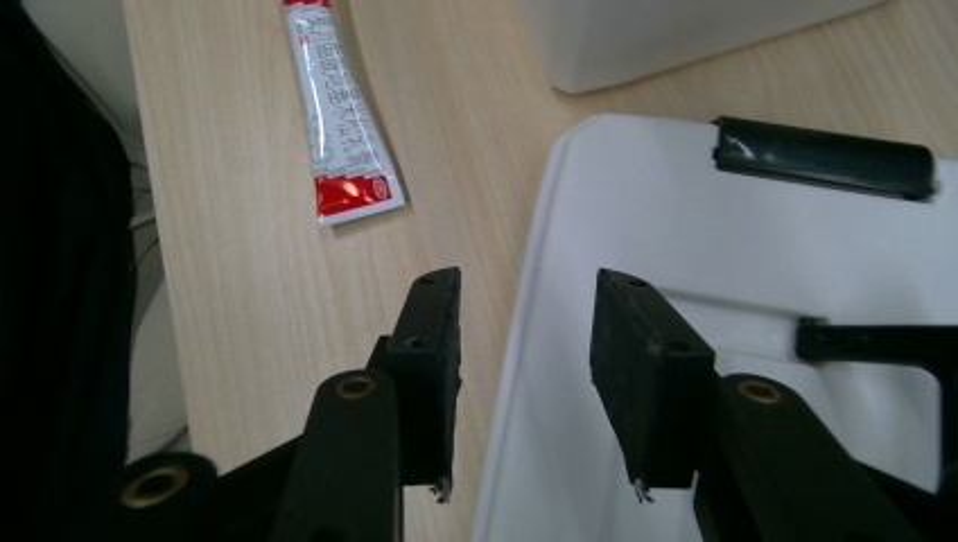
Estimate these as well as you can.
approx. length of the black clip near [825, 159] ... 6.9 centimeters
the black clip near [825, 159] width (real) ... 1.9 centimeters
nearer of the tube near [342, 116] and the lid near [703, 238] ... the lid
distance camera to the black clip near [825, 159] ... 16.0 centimeters
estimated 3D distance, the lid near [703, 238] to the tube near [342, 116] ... 14.3 centimeters
